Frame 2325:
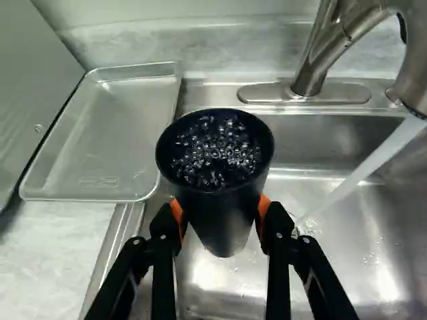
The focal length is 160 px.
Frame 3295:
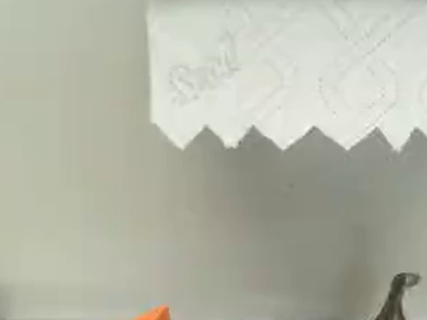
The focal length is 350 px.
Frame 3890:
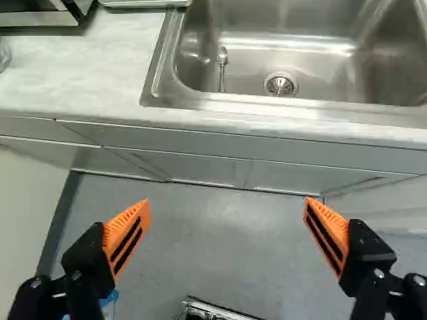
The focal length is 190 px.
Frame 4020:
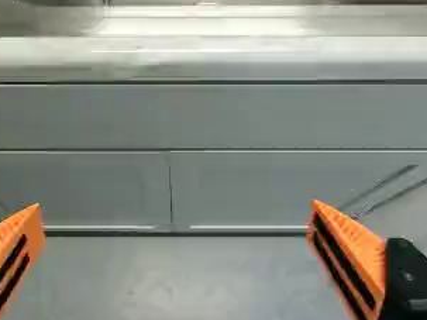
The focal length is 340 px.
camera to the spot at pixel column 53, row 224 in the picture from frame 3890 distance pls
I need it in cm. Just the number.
116.2
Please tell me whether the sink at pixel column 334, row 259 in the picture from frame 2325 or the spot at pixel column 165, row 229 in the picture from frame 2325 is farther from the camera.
sink at pixel column 334, row 259 in the picture from frame 2325
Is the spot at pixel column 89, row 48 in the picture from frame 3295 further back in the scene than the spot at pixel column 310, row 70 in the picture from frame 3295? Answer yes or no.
Yes
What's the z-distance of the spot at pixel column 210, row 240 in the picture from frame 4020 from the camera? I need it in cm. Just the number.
110.5
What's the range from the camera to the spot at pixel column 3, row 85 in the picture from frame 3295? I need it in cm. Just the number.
41.2
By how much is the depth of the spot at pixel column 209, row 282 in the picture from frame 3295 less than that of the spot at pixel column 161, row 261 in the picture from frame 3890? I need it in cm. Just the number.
65.4
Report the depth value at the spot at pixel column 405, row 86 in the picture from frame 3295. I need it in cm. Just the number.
13.2
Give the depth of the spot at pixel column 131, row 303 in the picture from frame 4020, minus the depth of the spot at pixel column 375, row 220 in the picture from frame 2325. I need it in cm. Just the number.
60.3
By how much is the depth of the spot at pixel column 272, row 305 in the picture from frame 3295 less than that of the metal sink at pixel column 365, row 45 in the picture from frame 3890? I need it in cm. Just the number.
14.9
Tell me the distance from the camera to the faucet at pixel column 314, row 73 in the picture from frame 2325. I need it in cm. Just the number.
26.5
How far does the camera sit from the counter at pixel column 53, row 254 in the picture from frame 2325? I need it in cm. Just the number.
22.7
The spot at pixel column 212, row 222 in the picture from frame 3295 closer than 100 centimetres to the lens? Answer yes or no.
Yes
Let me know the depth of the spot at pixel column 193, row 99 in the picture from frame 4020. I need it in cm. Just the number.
37.1
